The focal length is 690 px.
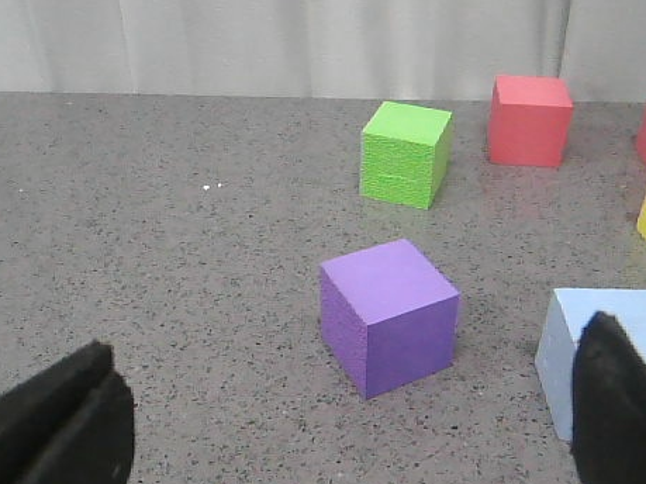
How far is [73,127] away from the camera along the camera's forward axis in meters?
0.68

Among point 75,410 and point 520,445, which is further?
point 520,445

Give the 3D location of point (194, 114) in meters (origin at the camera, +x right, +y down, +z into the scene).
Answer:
(-0.128, -0.127, 0.703)

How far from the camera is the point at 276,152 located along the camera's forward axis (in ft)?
2.10

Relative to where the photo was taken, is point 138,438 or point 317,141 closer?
point 138,438

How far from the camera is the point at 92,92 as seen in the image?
2.459ft

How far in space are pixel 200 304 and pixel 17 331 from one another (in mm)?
113

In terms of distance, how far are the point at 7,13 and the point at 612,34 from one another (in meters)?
0.60

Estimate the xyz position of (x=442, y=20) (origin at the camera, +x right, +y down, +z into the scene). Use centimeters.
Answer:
(11.9, -22.1, 68.5)

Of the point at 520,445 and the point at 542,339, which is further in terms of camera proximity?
the point at 542,339

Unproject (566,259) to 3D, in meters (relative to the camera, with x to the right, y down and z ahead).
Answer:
(0.181, 0.013, 0.503)

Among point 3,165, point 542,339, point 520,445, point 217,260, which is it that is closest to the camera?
point 520,445

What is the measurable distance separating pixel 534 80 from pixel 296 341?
0.34 metres

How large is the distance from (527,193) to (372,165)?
0.450 ft

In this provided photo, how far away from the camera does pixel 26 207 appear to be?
22.46 inches

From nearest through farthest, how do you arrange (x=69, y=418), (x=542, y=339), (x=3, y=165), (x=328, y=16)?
(x=69, y=418) < (x=542, y=339) < (x=3, y=165) < (x=328, y=16)

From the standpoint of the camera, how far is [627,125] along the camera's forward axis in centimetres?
67.5

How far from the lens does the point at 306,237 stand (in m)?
0.53

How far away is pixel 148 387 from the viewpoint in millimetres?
413

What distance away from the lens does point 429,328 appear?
388 mm

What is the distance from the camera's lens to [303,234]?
1.757 feet

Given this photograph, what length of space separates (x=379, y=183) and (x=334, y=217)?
1.86 inches

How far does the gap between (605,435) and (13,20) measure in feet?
2.46
